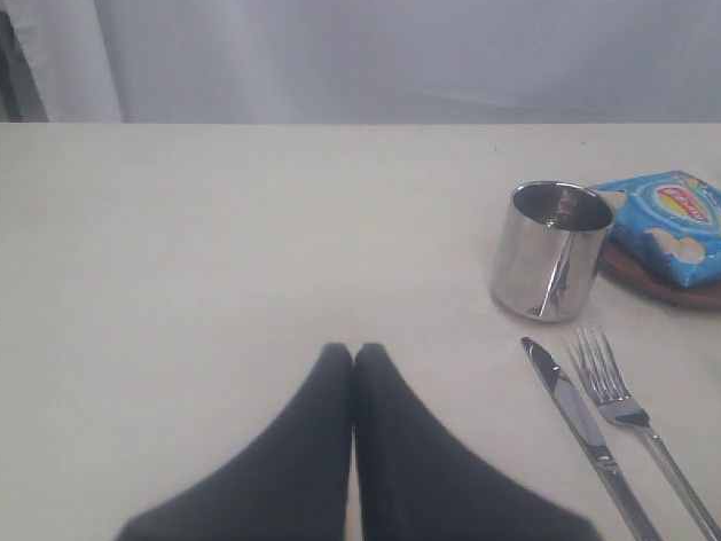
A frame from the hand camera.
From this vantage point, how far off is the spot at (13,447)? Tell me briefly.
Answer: About 30.1 cm from the camera.
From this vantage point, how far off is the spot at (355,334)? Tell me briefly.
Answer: About 38.2 cm from the camera.
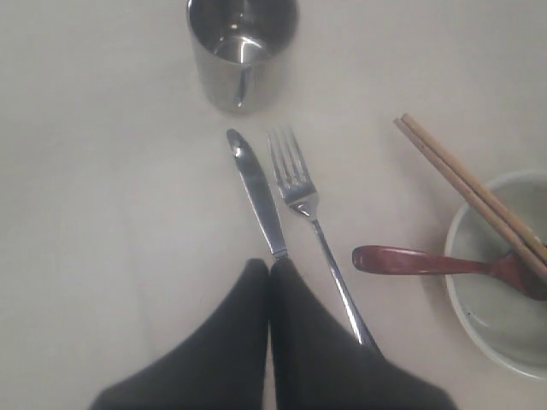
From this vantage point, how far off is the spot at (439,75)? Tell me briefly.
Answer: About 35.8 cm from the camera.
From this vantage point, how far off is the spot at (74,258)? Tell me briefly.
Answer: About 29.6 cm from the camera.
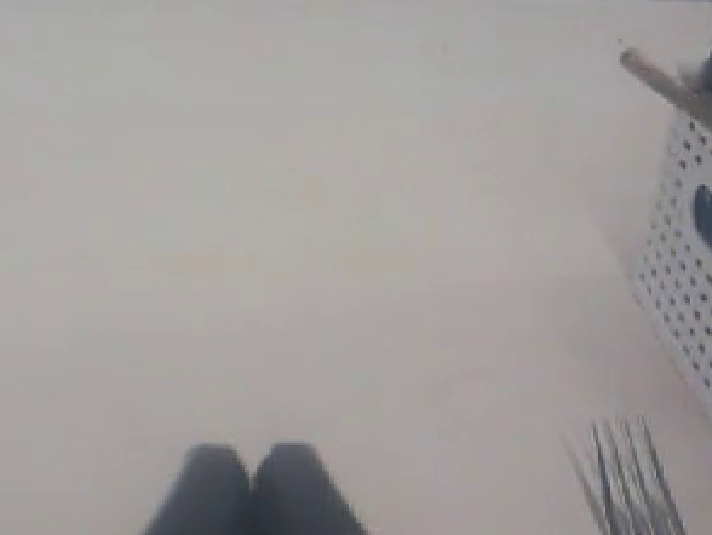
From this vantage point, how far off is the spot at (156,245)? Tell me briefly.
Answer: About 45.0 cm from the camera.
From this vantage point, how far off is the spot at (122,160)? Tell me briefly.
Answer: About 49.4 cm from the camera.
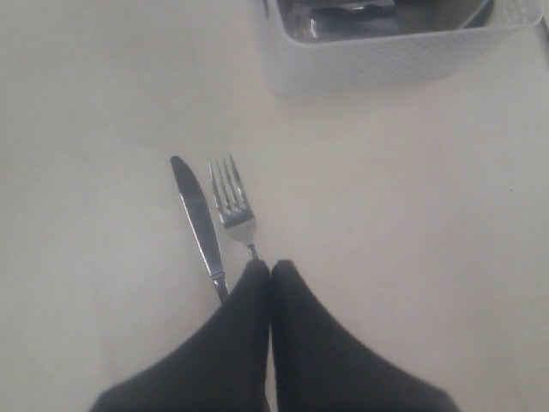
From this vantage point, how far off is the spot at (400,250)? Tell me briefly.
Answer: About 35.4 cm from the camera.
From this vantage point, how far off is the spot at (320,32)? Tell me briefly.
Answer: About 37.7 cm from the camera.
